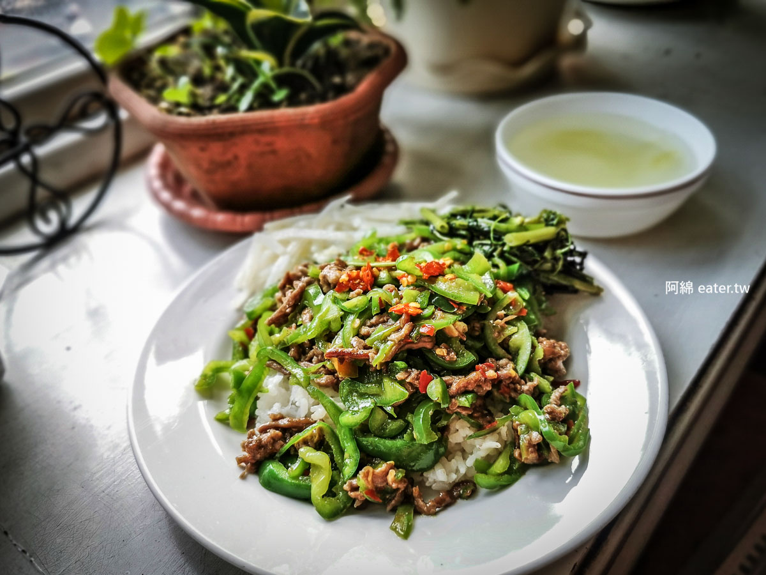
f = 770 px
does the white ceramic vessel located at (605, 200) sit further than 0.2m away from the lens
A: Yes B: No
A
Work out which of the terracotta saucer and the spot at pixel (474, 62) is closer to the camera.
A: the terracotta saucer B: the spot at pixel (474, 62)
A
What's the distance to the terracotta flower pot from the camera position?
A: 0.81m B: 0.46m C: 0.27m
B
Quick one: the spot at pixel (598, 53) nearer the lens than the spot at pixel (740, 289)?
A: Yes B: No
B
